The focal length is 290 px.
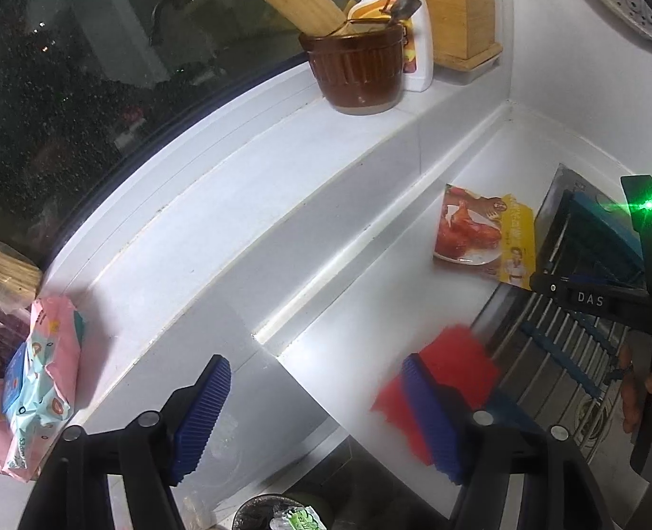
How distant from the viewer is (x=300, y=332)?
0.930 feet

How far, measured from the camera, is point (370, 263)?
31.0cm

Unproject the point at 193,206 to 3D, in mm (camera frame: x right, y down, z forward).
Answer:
(-121, -56, 246)

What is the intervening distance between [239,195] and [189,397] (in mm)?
192

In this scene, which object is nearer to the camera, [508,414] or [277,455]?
[508,414]

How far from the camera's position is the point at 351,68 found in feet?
0.720

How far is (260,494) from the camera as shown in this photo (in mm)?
786

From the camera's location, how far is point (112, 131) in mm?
208

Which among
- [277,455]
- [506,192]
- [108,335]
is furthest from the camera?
[277,455]

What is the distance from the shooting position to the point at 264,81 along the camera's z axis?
28.1 centimetres

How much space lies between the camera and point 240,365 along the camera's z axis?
0.881 feet

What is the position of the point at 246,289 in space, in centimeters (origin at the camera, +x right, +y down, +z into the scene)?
(-6.2, 1.9, 22.3)

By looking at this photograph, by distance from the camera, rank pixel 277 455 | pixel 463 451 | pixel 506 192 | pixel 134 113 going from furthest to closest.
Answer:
pixel 277 455
pixel 506 192
pixel 134 113
pixel 463 451

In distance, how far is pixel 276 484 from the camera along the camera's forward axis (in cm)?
81.1

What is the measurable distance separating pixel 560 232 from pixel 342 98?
13.49 inches

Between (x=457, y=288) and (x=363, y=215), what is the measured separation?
4.78 inches

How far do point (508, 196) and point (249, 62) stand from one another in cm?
35.3

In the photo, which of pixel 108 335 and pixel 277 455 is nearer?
pixel 108 335

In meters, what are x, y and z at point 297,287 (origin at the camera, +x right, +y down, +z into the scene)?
(-0.026, 0.021, 0.266)

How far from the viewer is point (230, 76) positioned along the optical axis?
0.262m

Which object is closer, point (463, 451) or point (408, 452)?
point (463, 451)

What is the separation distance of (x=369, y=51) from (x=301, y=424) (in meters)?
0.660

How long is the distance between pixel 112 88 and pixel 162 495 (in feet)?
1.021
